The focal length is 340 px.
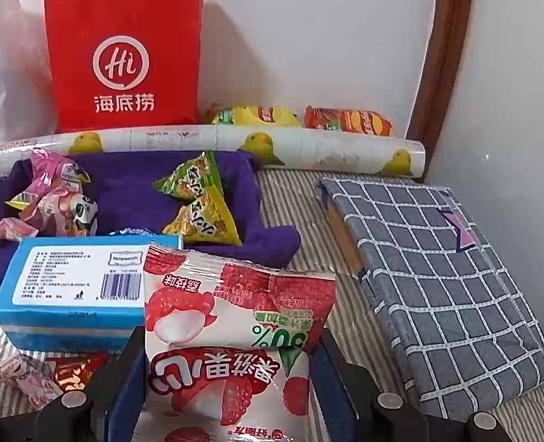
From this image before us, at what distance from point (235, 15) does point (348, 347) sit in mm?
538

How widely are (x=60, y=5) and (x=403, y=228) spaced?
0.551 metres

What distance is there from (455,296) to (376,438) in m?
0.322

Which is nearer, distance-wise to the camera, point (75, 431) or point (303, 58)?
point (75, 431)

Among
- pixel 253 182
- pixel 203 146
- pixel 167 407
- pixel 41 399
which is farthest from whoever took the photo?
pixel 203 146

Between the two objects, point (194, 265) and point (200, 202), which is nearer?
point (194, 265)

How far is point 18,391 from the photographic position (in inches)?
7.41

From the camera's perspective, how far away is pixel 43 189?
332mm

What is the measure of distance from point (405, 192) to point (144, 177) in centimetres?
37.0

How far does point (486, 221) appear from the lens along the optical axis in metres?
0.544

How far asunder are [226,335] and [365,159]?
18.89 inches

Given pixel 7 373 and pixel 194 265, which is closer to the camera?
pixel 194 265

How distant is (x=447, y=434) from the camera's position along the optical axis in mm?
62

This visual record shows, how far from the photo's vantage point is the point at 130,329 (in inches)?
8.70

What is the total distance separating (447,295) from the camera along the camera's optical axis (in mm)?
326

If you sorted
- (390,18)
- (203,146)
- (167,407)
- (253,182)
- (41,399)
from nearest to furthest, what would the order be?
(167,407), (41,399), (253,182), (203,146), (390,18)

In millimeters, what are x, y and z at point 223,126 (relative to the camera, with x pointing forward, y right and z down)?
(470, -68, -137)

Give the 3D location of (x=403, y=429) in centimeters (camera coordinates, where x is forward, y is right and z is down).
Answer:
(6.1, 3.1, 4.5)

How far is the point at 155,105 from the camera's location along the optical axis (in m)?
0.464

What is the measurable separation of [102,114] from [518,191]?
2.264ft

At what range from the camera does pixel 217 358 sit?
95 mm

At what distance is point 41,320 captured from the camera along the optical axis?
200mm

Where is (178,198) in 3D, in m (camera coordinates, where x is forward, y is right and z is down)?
(0.414, -0.117, -0.029)
